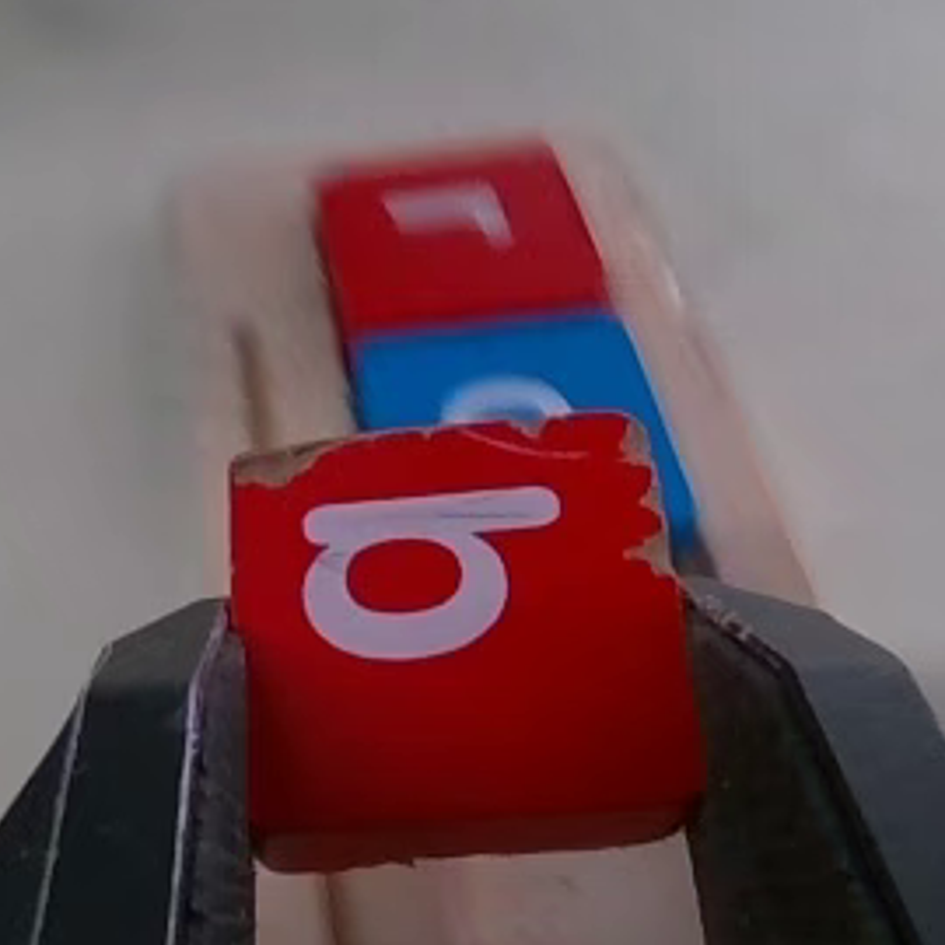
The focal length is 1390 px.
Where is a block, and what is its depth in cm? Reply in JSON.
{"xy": [456, 593], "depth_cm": 9.4}
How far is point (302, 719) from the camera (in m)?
0.09
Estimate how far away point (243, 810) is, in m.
0.09
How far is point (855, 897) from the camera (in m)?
0.06
